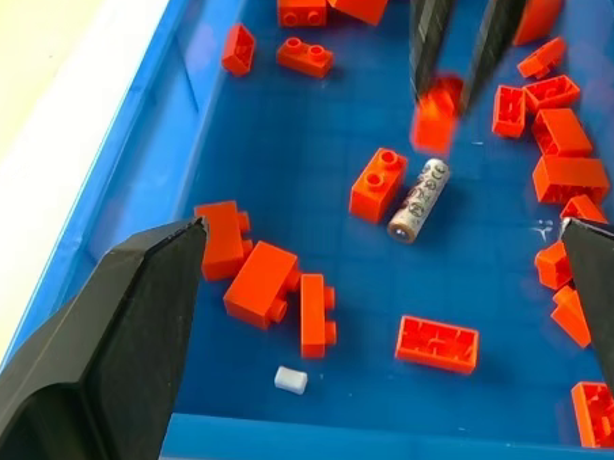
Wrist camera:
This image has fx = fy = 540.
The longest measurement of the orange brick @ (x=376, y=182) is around 3.5cm.
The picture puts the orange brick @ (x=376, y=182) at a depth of 24.1cm.
